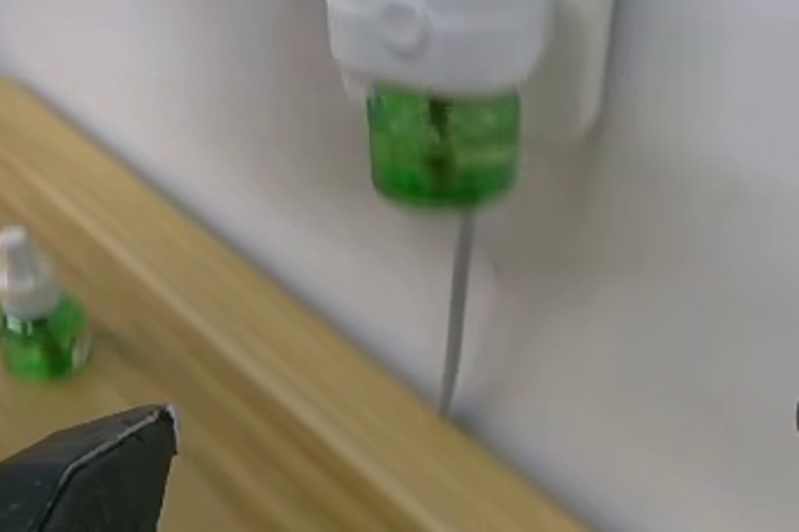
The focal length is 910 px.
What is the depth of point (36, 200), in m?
0.618
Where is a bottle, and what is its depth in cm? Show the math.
Location: (40, 331)
Opposite edges: (41, 252), (41, 377)
Size in the image = 377 - 252 = 125 px
True size: about 7.0 cm
Distance from the camera = focal length * true size / size in the image = 910 * 7.0 / 125 = 51.0 cm
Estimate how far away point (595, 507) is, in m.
0.438
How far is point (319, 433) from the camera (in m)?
0.472
